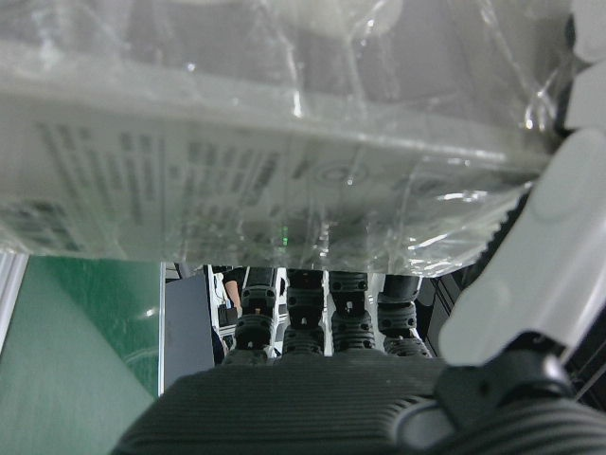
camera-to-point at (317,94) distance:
12.4 centimetres.
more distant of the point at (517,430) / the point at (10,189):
The point at (10,189).
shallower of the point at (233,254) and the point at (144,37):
The point at (144,37).
